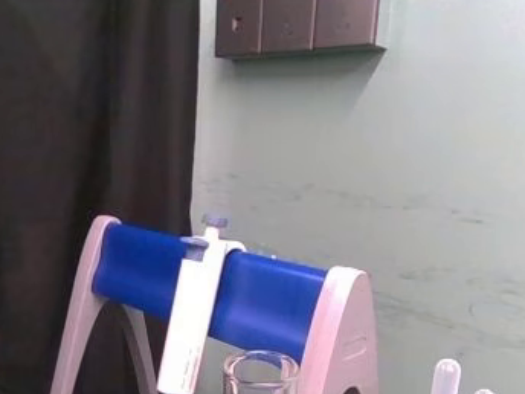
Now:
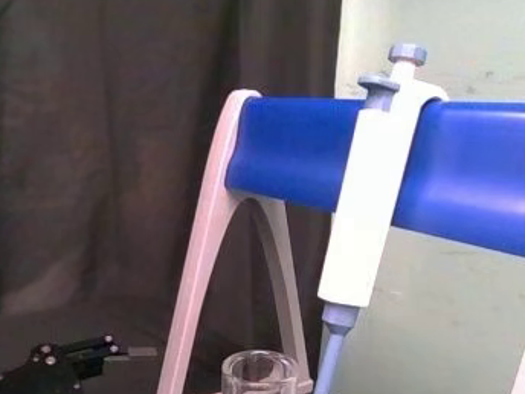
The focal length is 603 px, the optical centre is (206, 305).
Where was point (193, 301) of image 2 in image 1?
[66, 383]
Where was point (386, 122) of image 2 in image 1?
[200, 269]
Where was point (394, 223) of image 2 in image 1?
[209, 335]
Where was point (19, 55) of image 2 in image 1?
out of view
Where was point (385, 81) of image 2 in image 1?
[199, 241]
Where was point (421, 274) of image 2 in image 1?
hidden
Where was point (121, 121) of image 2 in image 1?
[4, 213]
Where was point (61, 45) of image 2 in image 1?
out of view
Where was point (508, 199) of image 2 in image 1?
[277, 326]
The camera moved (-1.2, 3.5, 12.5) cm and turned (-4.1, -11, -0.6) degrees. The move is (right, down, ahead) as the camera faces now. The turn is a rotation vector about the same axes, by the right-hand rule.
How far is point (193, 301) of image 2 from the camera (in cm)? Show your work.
Same point in image 1: (66, 383)
Lens distortion: small
With the camera's turn undone = (66, 383) rotated by (4.1, 11, 0.6) degrees = (184, 337)
Shift in y = 337 - 301 = 36 px
Pixels from centre = 337 - 305 = 32 px
Depth = (focal length × move down - pixels from centre × move ahead) / shift = (603 × 3.5 - 32 × 12.5) / 36 = (2110.5 - 400) / 36 = 1710.5 / 36 = 47.5 cm
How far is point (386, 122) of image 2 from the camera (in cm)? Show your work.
Same point in image 1: (200, 269)
Lens distortion: small
With the camera's turn undone = (200, 269) rotated by (4.1, 11, 0.6) degrees = (318, 225)
Shift in y = 225 - 122 = 103 px
Pixels from centre = 225 - 305 = -80 px
Depth = (focal length × move down - pixels from centre × move ahead) / shift = (603 × 3.5 - (-80) × 12.5) / 103 = (2110.5 - (-1000)) / 103 = 3110.5 / 103 = 30.2 cm
